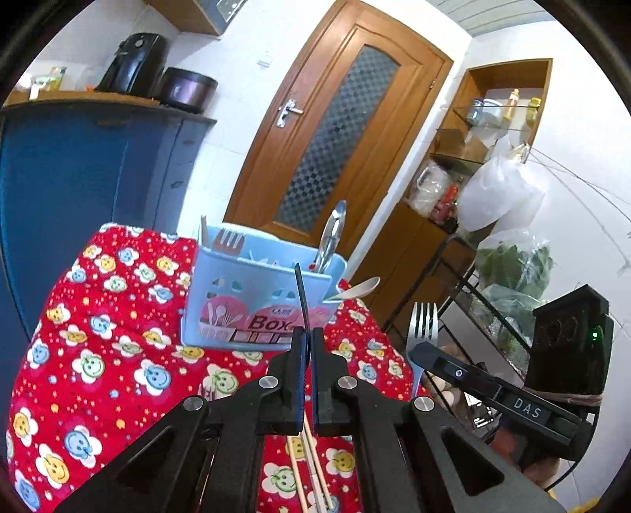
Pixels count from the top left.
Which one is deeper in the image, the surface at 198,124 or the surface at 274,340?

the surface at 198,124

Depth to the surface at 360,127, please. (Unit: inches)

approximately 48.8 inches

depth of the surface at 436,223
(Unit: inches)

approximately 42.0 inches

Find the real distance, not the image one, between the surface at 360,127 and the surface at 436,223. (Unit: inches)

approximately 28.1 inches

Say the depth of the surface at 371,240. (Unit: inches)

approximately 63.2 inches

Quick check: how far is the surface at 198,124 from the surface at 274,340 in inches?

approximately 47.4 inches

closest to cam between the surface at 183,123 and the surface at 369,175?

the surface at 183,123

